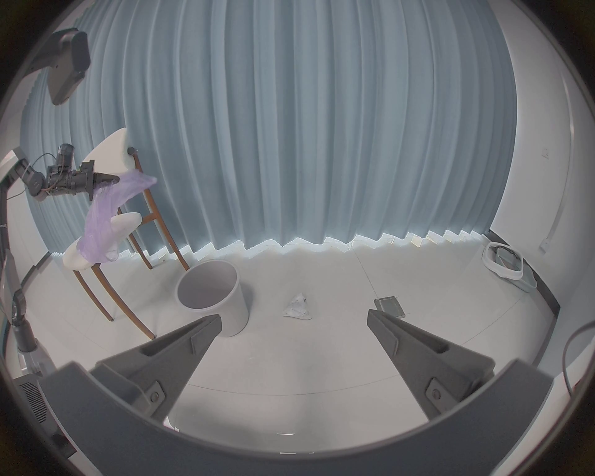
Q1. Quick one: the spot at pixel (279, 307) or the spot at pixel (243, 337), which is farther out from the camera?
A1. the spot at pixel (279, 307)

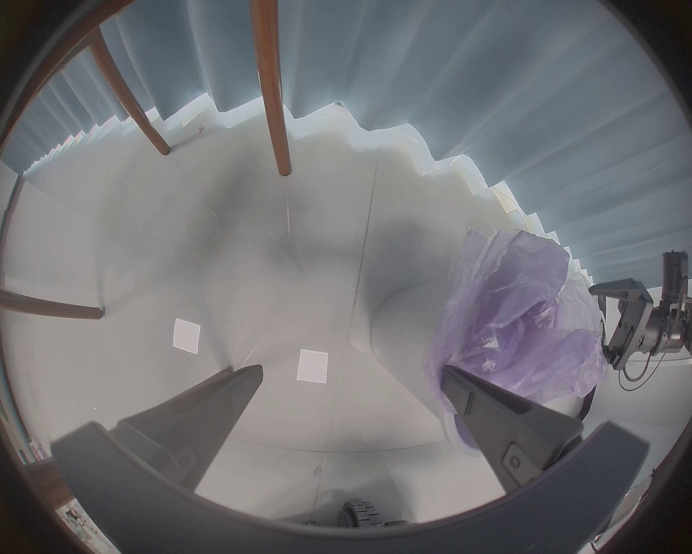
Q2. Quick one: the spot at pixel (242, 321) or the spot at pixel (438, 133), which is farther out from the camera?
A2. the spot at pixel (438, 133)

